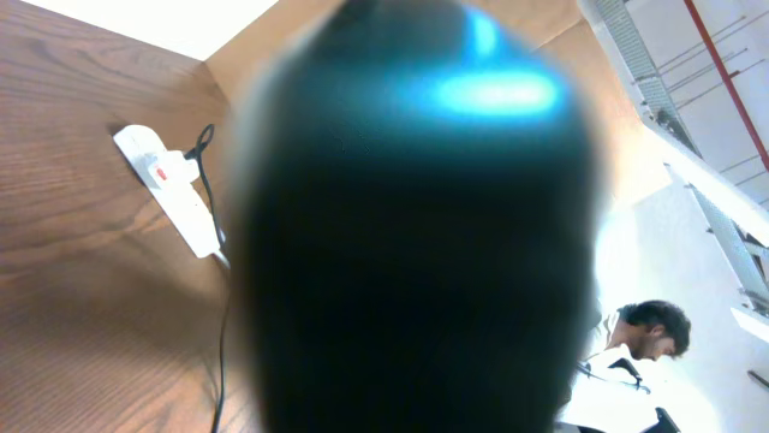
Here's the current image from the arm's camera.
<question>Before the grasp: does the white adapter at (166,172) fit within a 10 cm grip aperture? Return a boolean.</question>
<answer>True</answer>
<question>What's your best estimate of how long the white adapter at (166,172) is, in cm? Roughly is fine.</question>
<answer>20 cm</answer>
